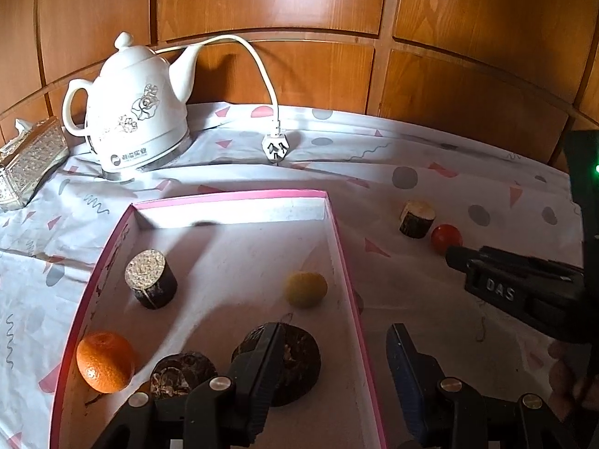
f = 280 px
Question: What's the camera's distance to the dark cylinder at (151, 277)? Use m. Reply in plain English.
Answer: Looking through the camera, the dark cylinder at (151, 277) is about 0.162 m away.

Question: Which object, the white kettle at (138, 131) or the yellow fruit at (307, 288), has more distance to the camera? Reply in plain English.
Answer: Ranking the white kettle at (138, 131) and the yellow fruit at (307, 288) by depth, the farther comes out as the white kettle.

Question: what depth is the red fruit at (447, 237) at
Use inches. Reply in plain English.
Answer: The z-distance from the camera to the red fruit at (447, 237) is 9.6 in.

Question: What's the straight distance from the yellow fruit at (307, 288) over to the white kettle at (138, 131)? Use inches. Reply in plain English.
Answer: Between the yellow fruit at (307, 288) and the white kettle at (138, 131), the distance is 11.7 in.

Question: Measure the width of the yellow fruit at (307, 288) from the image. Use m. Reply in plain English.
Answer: The true width of the yellow fruit at (307, 288) is 0.028 m.

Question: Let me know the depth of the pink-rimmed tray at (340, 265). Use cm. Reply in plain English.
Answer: Relative to the camera, the pink-rimmed tray at (340, 265) sits at a depth of 19.2 cm.

